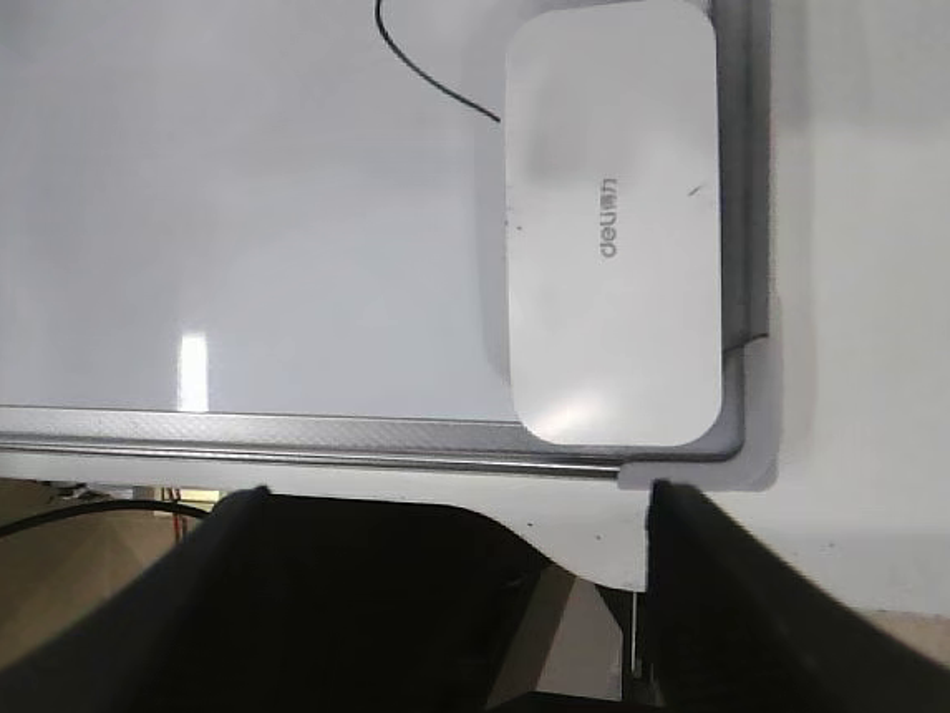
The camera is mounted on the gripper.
[INFO] the eraser @ <610, 216> forward separation from the fingertips along the approach axis: 13.2 centimetres
[INFO] required lateral move for the eraser @ <610, 216>: right
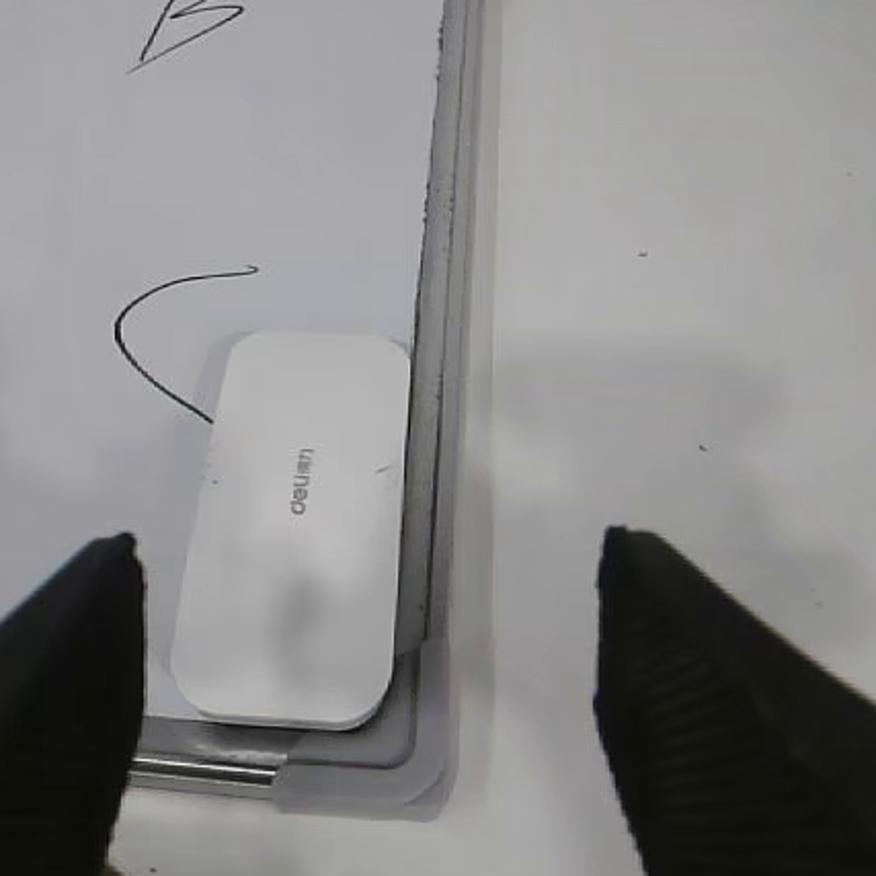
[INFO] the eraser forward separation from the fingertips along the approach axis: 15.1 centimetres
[INFO] required lateral move for the eraser: left
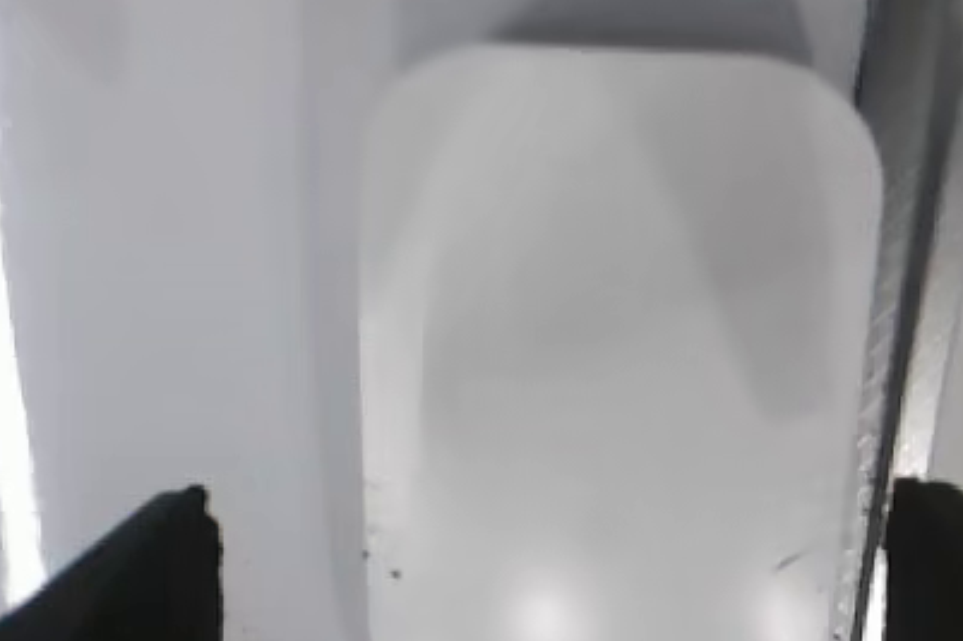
[INFO] the eraser @ <611, 478> forward separation from the fingertips along the approach axis: 3.8 centimetres
